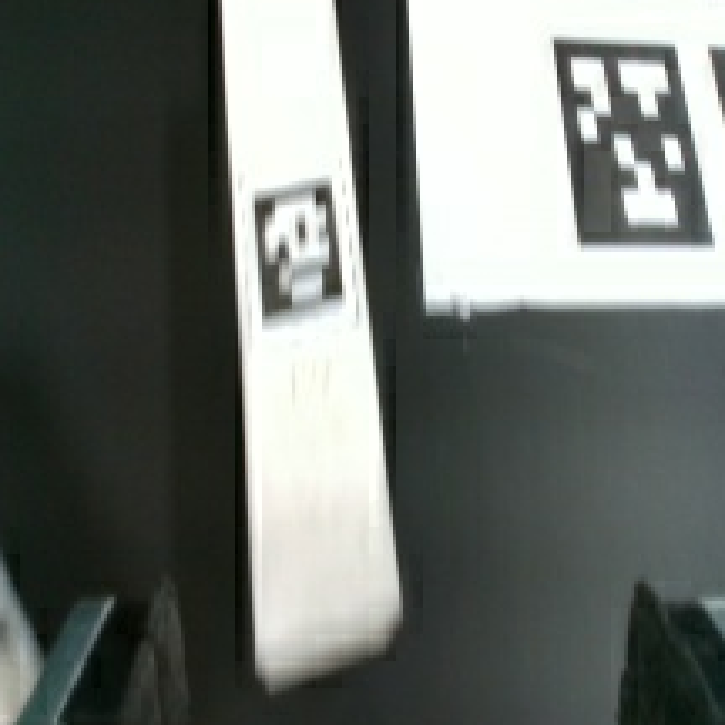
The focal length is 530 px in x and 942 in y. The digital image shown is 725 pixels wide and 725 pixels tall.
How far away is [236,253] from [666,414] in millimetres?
138

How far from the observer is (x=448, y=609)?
14.7 centimetres

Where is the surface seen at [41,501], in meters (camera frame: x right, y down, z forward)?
(-0.088, 0.022, 0.149)

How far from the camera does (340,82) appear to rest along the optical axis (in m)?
0.181

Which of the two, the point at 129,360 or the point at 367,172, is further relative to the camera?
the point at 367,172

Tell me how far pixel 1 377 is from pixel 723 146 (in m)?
0.242

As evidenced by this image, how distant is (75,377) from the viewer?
0.157 meters

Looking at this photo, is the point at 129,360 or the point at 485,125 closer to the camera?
the point at 129,360

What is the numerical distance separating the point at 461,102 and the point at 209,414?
105mm

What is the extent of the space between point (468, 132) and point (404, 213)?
0.101ft

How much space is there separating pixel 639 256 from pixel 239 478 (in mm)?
137

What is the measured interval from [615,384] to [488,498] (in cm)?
4.9

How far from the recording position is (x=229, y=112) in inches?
6.90

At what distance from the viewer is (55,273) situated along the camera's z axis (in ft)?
0.532

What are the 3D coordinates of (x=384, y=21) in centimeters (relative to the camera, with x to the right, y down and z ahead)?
(0.8, -6.9, 19.1)

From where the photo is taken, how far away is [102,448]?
6.03 inches

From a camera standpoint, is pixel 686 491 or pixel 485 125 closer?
pixel 686 491

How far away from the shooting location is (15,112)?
172 millimetres

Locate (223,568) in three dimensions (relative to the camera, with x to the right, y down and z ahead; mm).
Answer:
(-38, 32, 147)

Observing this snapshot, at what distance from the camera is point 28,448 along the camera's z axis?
0.152 meters

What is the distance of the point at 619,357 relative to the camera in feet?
0.556
